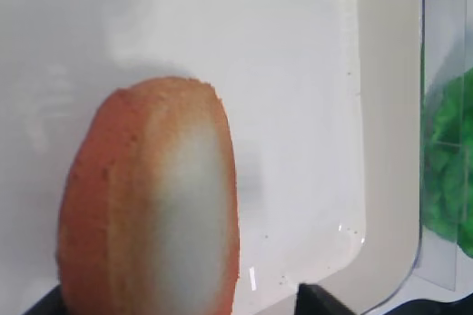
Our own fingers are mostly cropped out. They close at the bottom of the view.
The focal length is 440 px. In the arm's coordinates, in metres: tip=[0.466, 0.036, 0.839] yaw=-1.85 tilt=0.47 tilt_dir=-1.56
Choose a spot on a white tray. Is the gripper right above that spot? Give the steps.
White tray: pixel (3, 82)
Spot straight below the gripper: (190, 300)
Error right in the picture ≈ -0.037 m
Error up in the picture ≈ 0.057 m
Picture right, in the arm's axes = (cos(yaw), sin(yaw)) = (cos(-1.85), sin(-1.85)) = (-0.276, -0.961)
Picture up, in the arm's axes = (-sin(yaw), cos(yaw)) = (0.961, -0.276)
Move = error right · picture right + error up · picture up = -0.037 · (-0.276, -0.961) + 0.057 · (0.961, -0.276) = (0.065, 0.020) m
Target = tip + move = (0.466, 0.036) + (0.065, 0.020) = (0.531, 0.056) m
Length of the move = √(0.065² + 0.020²) = 0.068 m
Lined up (within 0.02 m)? 0.068 ≥ 0.02, so no
